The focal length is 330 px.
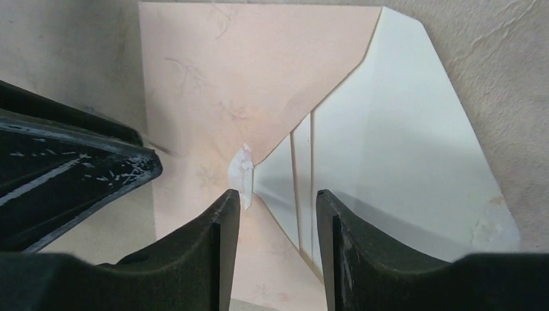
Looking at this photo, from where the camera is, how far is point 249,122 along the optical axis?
0.524 feet

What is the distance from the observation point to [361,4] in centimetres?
13.1

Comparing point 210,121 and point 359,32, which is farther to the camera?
point 210,121

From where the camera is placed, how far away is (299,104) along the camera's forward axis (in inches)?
5.88

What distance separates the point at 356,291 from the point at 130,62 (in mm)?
159

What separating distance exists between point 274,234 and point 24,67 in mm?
180

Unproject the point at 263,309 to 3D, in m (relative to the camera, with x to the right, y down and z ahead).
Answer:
(-0.007, 0.092, 0.195)

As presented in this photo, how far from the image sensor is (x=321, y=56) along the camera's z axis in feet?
0.461

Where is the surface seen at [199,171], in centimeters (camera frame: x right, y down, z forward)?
(-4.0, 0.9, 17.8)

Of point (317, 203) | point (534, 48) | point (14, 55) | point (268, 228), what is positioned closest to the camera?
point (534, 48)

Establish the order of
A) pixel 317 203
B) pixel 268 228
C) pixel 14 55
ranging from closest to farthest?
pixel 317 203 → pixel 268 228 → pixel 14 55

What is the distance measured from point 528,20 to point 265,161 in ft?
0.388

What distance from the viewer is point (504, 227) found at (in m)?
0.136

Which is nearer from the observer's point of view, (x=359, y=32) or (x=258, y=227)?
(x=359, y=32)

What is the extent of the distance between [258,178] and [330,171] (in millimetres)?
37

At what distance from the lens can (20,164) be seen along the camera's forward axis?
0.122 meters

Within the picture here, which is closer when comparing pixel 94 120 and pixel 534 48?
pixel 534 48

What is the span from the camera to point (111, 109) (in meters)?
0.188

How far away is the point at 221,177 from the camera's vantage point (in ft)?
0.571

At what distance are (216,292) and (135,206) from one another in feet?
0.427

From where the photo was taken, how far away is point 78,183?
137mm

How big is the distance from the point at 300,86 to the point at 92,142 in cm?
9.0

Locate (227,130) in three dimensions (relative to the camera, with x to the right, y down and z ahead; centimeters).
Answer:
(-2.4, -1.2, 16.5)
